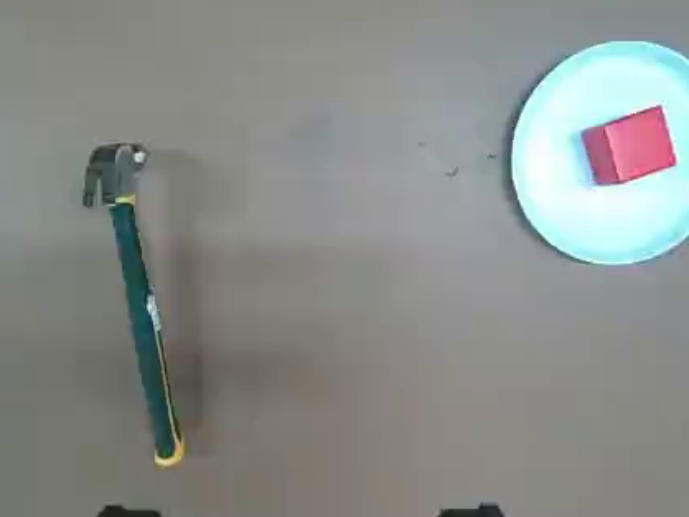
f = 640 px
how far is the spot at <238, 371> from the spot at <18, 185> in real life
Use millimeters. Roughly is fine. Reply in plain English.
Somewhere around 255 millimetres.
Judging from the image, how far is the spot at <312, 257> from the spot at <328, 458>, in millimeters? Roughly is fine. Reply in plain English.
Around 190 millimetres, point to point.
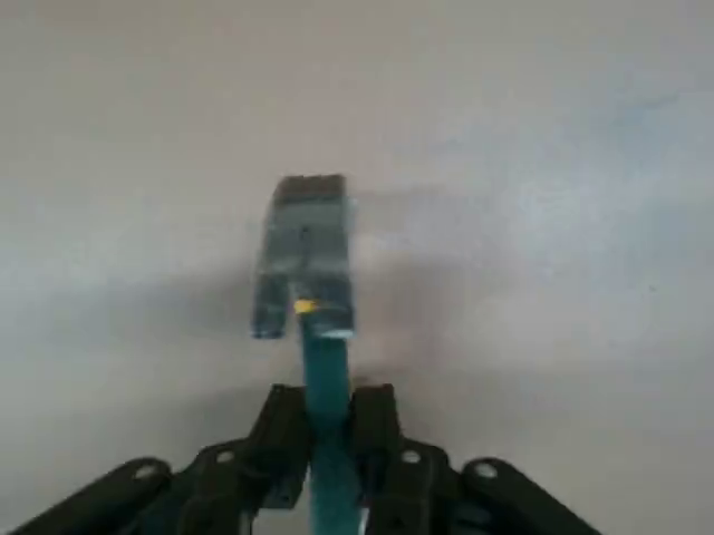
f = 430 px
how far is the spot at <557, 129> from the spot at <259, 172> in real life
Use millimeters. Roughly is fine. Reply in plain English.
Somewhere around 134 millimetres.
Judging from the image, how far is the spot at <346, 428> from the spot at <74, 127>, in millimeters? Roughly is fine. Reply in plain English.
Around 196 millimetres, point to point.
